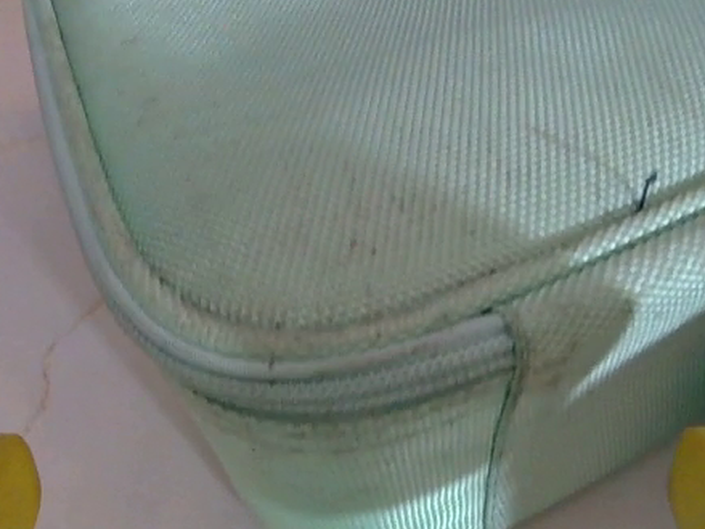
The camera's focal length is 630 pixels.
- the mint-green zip case seen at (436, 166) camera depth: 10.6 cm
- the point at (358, 349) distance to camera: 8.5 cm
- measured depth of the point at (599, 245): 9.4 cm
- the mint-green zip case seen at (436, 166) distance from the point at (76, 344): 14.4 cm
